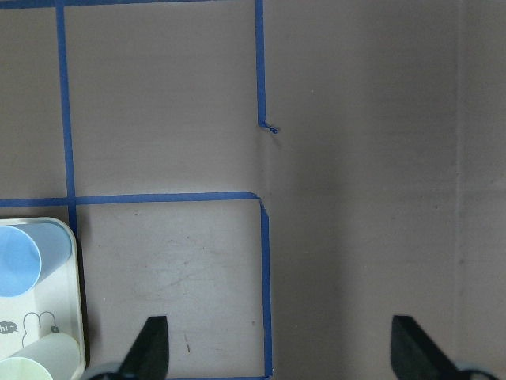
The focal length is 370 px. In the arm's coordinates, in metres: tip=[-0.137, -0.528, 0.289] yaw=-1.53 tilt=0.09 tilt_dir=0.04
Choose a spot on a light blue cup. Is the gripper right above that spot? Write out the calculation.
Light blue cup: pixel (21, 263)
Where the gripper would land: (267, 231)
Offset right in the image: about -0.293 m
Offset up in the image: about -0.028 m
Image right, in the arm's axes = (cos(yaw), sin(yaw)) = (cos(-1.53), sin(-1.53)) = (0.041, -0.999)
Image up, in the arm's axes = (-sin(yaw), cos(yaw)) = (0.999, 0.041)
Move = offset right * image right + offset up * image up = -0.293 * (0.041, -0.999) + (-0.028) * (0.999, 0.041) = (-0.040, 0.292) m
New position = tip + move = (-0.137, -0.528) + (-0.040, 0.292) = (-0.177, -0.236) m
Distance to move = sqrt((-0.040)^2 + 0.292^2) = 0.295 m
Lined up (within 0.02 m)? 0.295 >= 0.02, so no
